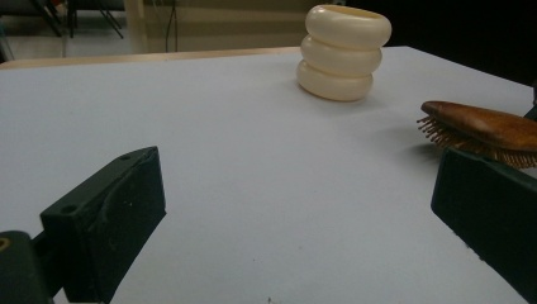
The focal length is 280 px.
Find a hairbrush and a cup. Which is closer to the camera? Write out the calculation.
Hairbrush: pixel (485, 129), depth ≈ 22.7 cm
Cup: pixel (342, 52), depth ≈ 31.6 cm
Comparison: 22.7 < 31.6
Closer: hairbrush
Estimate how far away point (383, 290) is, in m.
0.150
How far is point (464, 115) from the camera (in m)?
0.243
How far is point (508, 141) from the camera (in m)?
0.219
